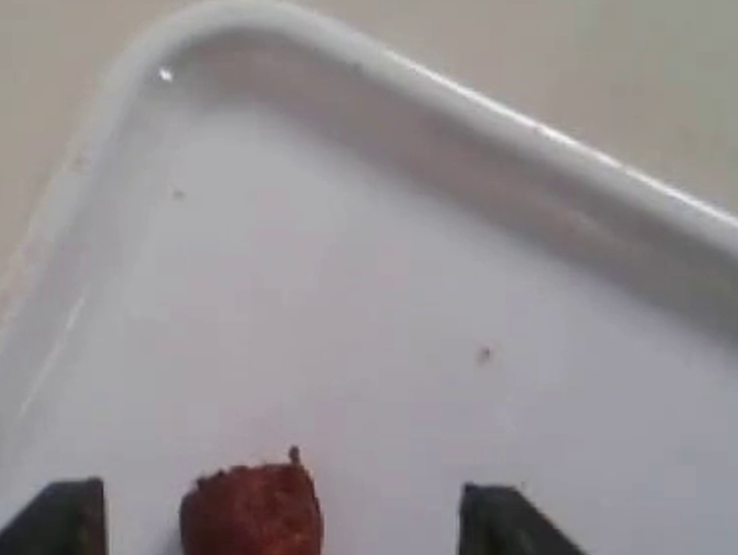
true distance the point at (659, 398) to the point at (249, 384): 7.6 centimeters
range to the point at (249, 384): 18.9 centimeters
the point at (659, 398) z distance from camera: 18.5 centimeters
the point at (48, 504) vs the point at (637, 56) closest: The point at (48, 504)
viewer distance to the point at (685, 363): 18.6 centimeters
